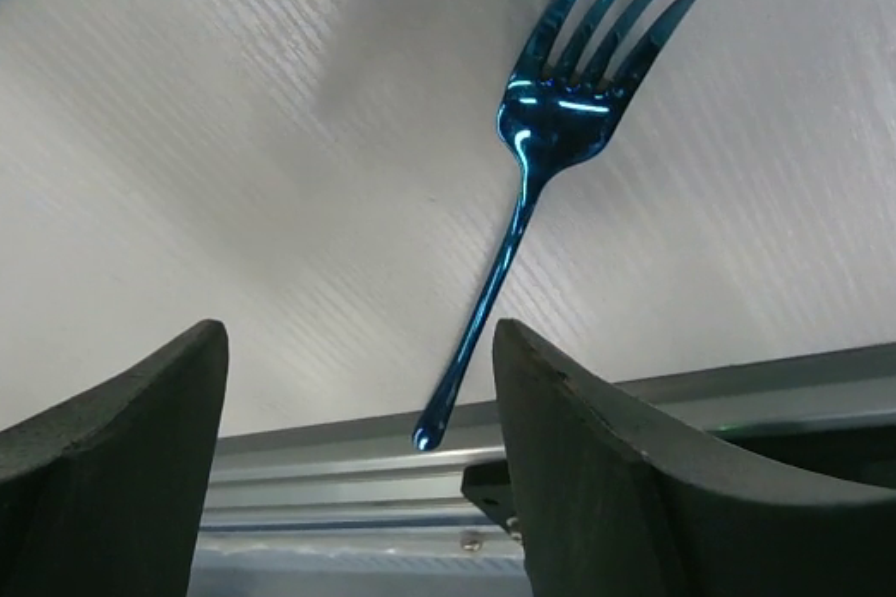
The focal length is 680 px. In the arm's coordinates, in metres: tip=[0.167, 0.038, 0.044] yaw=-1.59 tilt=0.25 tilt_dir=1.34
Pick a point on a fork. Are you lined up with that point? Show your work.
Fork: pixel (560, 112)
Where the gripper would land: (395, 215)
Gap right in the image ≈ 0.034 m
Gap up in the image ≈ 0.041 m
Image right, in the arm's axes = (cos(yaw), sin(yaw)) = (cos(-1.59), sin(-1.59)) = (-0.019, -1.000)
Image up, in the arm's axes = (-sin(yaw), cos(yaw)) = (1.000, -0.019)
Move = gap right × image right + gap up × image up = 0.034 × (-0.019, -1.000) + 0.041 × (1.000, -0.019) = (0.040, -0.035) m
Target = tip + move = (0.167, 0.038) + (0.040, -0.035) = (0.207, 0.003) m
Length of the move = √(0.040² + (-0.035)²) = 0.053 m
Lined up (within 0.02 m)? 0.053 ≥ 0.02, so no
